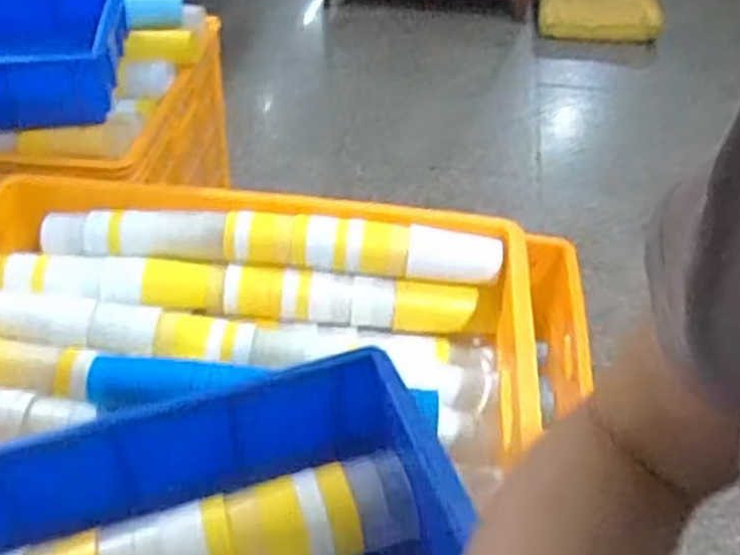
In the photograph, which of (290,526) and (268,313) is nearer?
(290,526)

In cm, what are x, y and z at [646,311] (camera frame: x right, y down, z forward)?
(62.3, 6.9, 187.2)

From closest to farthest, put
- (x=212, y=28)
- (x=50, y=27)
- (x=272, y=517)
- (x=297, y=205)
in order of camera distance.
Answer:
(x=272, y=517) → (x=297, y=205) → (x=50, y=27) → (x=212, y=28)

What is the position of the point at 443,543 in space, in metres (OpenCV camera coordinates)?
(0.047, 0.180, 0.559)

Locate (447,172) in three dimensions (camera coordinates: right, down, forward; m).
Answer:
(0.222, -0.312, 2.280)

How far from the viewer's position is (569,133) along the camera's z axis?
2.511 meters

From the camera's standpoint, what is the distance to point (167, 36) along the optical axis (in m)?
1.168

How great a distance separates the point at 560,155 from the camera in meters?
2.396

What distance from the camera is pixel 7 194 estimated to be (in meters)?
0.892

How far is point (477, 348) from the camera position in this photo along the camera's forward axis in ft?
3.027

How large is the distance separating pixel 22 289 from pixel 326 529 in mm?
497

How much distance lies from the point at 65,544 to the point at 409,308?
487mm

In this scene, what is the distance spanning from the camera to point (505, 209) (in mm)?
2219

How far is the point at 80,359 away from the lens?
0.816m

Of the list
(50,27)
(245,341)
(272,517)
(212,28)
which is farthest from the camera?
(212,28)

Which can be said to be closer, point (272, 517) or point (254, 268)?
point (272, 517)

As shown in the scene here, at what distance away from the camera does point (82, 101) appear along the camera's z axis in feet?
3.053

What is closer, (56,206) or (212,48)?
(56,206)

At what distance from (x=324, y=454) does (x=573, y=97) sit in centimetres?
238.3

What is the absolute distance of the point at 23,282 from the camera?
0.853m

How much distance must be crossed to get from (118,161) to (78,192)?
7.5 centimetres

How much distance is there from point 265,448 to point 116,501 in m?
0.115

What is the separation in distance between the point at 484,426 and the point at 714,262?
53.0cm
